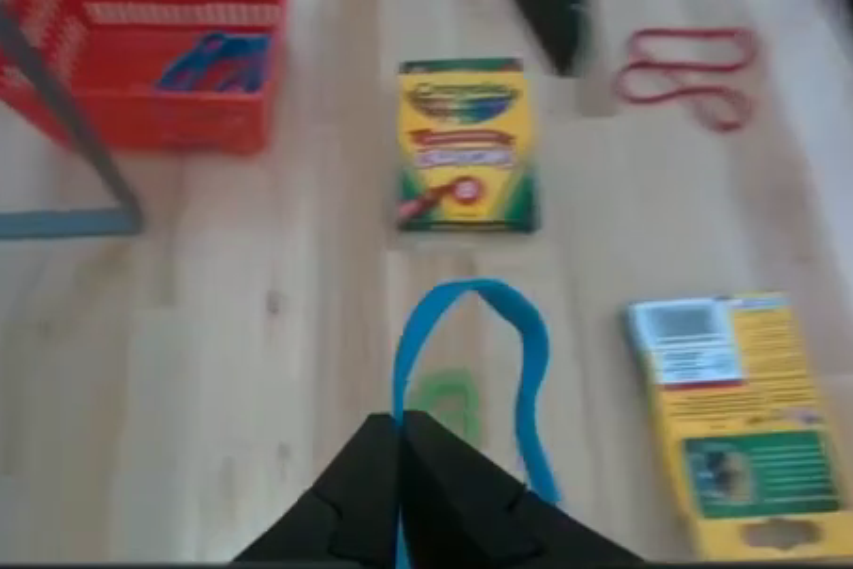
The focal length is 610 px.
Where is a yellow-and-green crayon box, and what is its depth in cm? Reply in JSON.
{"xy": [466, 130], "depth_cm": 32.6}
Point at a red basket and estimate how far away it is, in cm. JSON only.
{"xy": [110, 34], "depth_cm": 38.0}
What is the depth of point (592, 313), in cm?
29.6
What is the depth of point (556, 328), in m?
0.29
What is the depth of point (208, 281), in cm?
31.6
